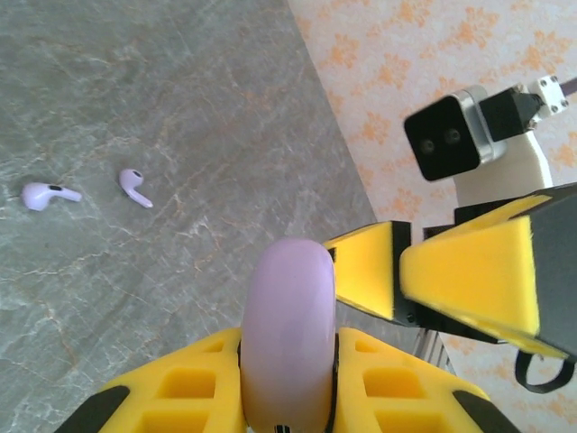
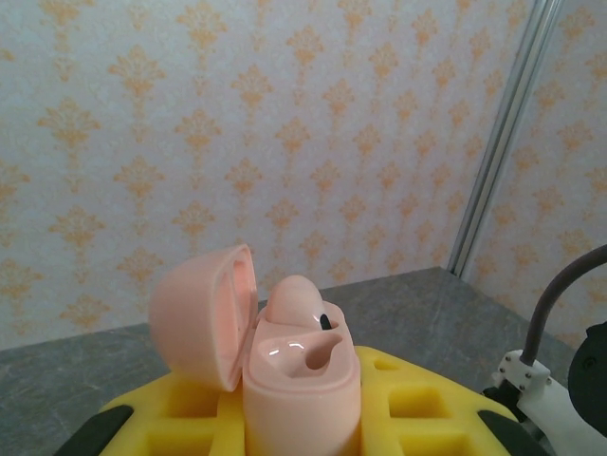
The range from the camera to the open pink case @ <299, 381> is 56 mm.
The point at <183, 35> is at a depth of 431 mm.
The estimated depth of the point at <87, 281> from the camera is 487 mm.
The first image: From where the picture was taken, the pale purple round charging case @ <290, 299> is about 71 mm away.
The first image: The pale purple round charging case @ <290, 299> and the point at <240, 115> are 346 mm apart.
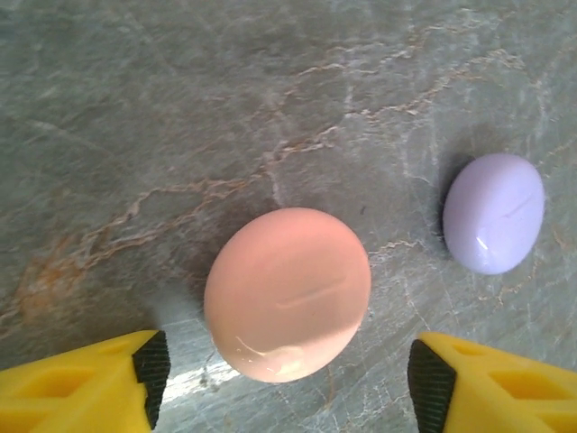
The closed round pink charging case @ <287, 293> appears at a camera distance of 91 mm.
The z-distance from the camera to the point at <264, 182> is 103 mm.
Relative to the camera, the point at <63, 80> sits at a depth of 76 mm.
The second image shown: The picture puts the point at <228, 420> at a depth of 58 mm.
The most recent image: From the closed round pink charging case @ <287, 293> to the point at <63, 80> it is 70 mm.
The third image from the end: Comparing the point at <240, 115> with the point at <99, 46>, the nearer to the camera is the point at <99, 46>.
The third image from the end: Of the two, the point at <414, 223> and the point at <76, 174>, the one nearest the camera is the point at <76, 174>.
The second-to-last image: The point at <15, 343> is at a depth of 471 mm.
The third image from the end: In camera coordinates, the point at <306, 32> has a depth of 618 mm.
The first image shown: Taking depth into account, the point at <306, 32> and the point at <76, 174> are 514 mm apart.
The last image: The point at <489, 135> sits 153 mm from the camera.
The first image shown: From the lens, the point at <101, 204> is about 243 mm away.
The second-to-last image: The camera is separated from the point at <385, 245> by 759 mm.
